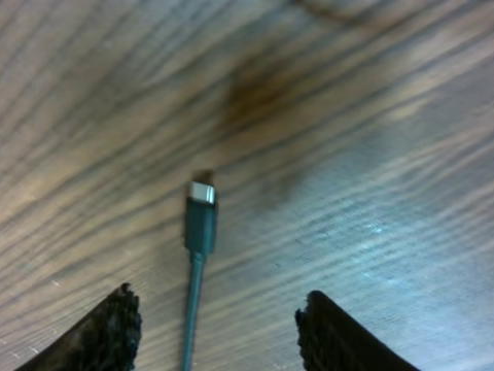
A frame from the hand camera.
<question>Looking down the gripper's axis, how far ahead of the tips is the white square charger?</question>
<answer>I can't see the white square charger here.</answer>
<question>Give a pixel on a charger, and its distance along the optical axis in inches.</question>
<answer><200, 223>, 4.9 inches</answer>
